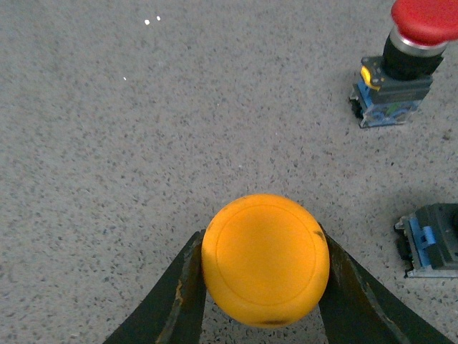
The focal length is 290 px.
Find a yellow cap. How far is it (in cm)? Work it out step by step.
Pixel: (266, 254)
Edges: (265, 194), (265, 327)
Size in the image = 327 - 194 = 133 px
Actual size ~ 3.8 cm
Distance from the camera = focal length * actual size / size in the image = 290 * 3.8 / 133 = 8.3 cm
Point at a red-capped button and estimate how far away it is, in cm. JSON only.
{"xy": [426, 21], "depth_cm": 13.7}
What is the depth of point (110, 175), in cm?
19.0
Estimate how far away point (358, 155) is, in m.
0.188
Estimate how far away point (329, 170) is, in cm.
18.4
